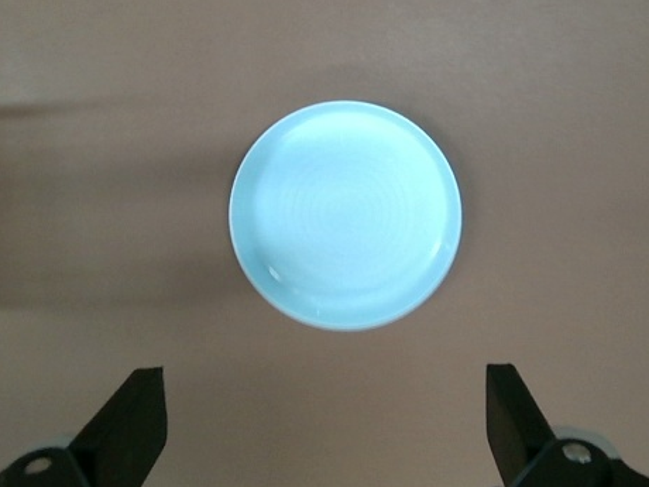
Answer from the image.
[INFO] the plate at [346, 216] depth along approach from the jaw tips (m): 0.28
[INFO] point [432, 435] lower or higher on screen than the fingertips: lower
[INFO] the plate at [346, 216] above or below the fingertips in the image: above
